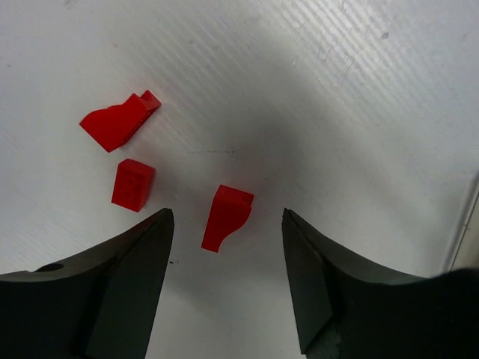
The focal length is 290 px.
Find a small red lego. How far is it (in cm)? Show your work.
Pixel: (135, 176)
Edge pixels: (125, 207), (138, 161)
Size in the image = √((138 - 125)² + (207 - 161)²) = 48 px
Physical size ≈ 2.6 cm
Depth = focal length · physical size / size in the image = 290 · 2.6 / 48 = 15.7 cm
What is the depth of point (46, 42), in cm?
13.9
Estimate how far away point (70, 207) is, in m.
0.17
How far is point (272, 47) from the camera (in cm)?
12.7
